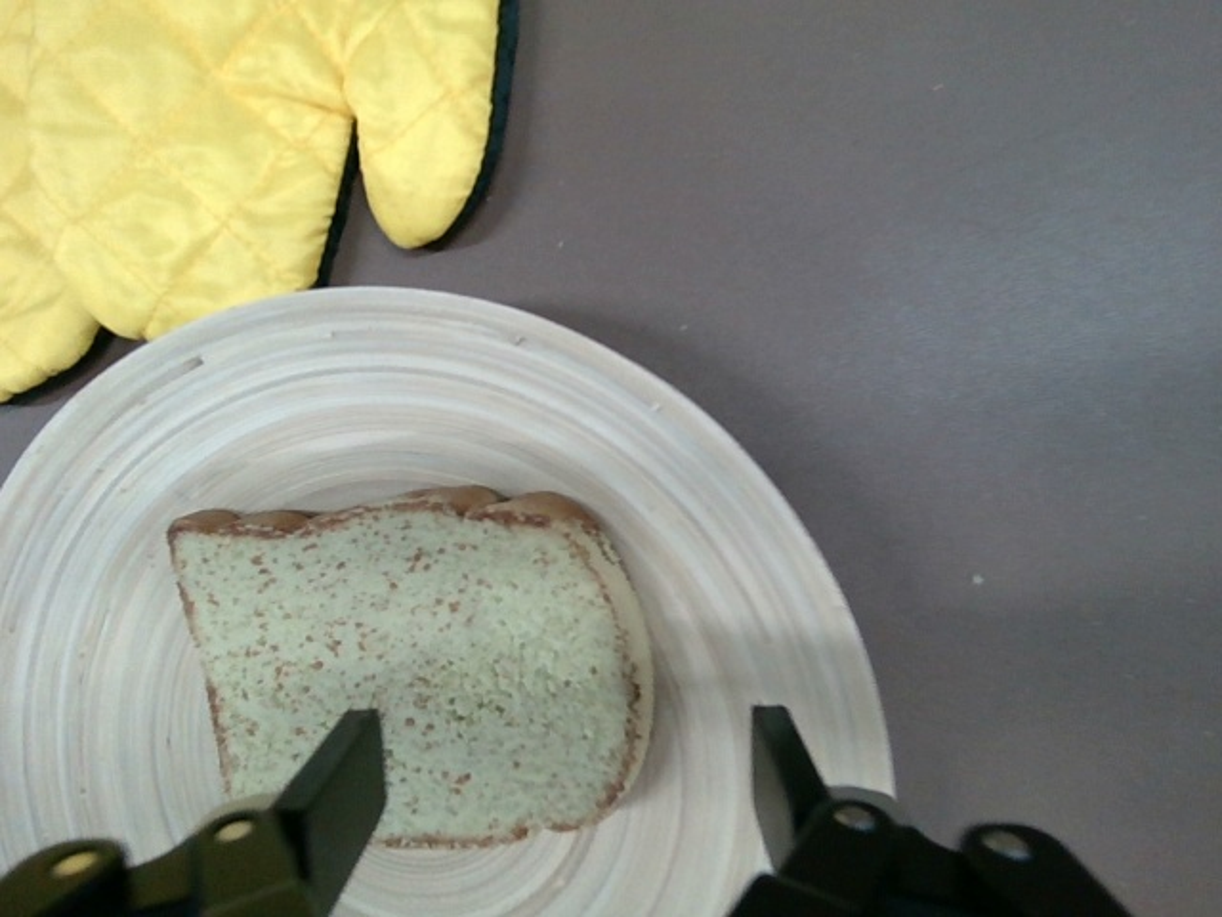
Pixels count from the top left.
**Exceeds 23 centimetres in width: the bread at pixel (468,612)?
1: No
2: Yes**
1

**Find the distance between the bread at pixel (468,612) and the plate at pixel (329,400).
1: 7.8 centimetres
2: 39.0 centimetres
3: 22.8 centimetres
4: 13.3 centimetres**
1

